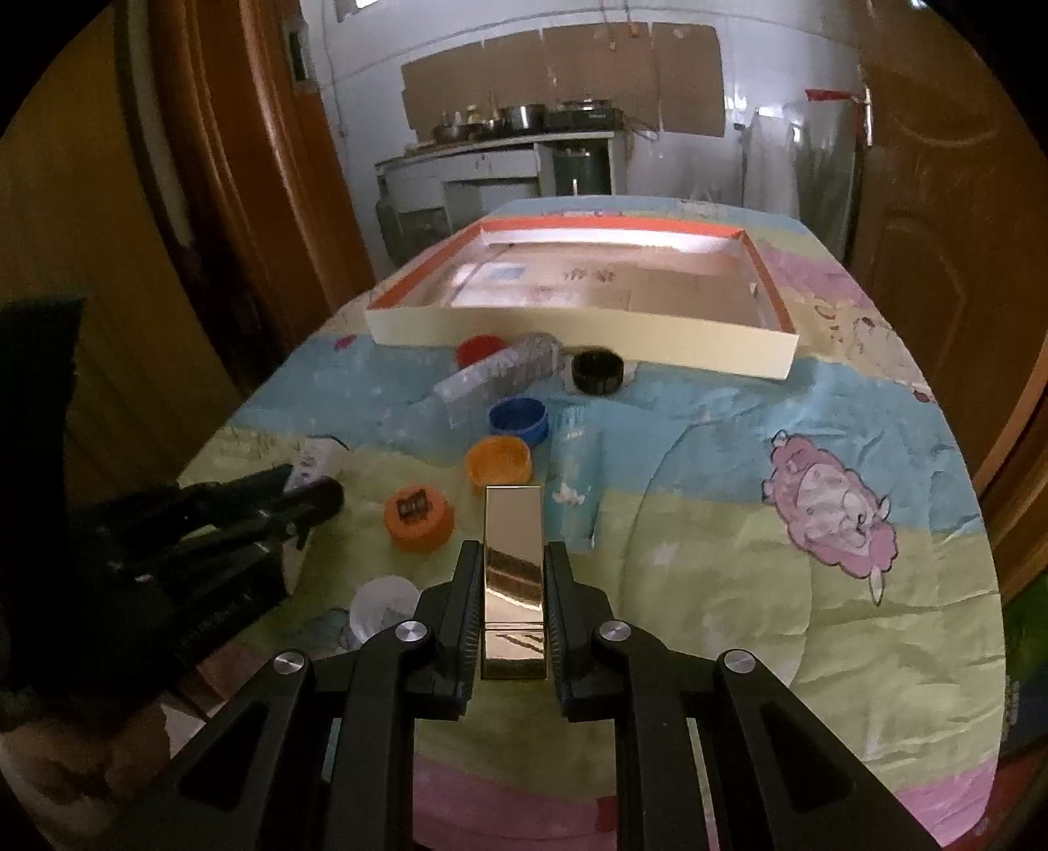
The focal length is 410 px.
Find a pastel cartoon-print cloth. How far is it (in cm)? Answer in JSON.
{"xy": [802, 521], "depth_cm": 14.5}
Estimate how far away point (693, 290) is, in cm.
29.2
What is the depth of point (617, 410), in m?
0.21
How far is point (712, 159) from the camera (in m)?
1.48
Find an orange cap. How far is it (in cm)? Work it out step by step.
Location: (420, 518)
Edge pixels: (389, 534), (449, 503)
Size in the image = √((449 − 389)² + (534 − 503)²) = 68 px
True size ≈ 2.9 cm
Depth = focal length × true size / size in the image = 410 × 2.9 / 68 = 17.5 cm
